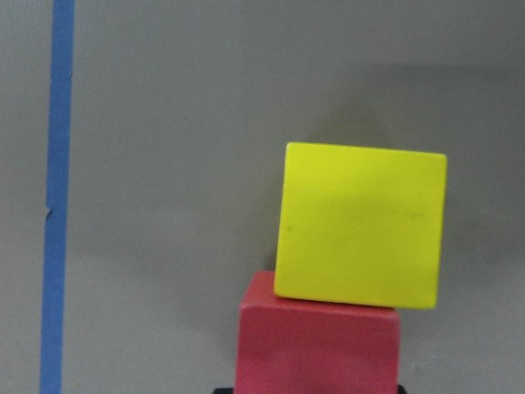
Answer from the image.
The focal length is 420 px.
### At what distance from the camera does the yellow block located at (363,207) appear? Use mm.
around 136 mm

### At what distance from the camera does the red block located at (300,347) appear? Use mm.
around 131 mm

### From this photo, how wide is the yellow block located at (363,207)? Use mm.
around 51 mm

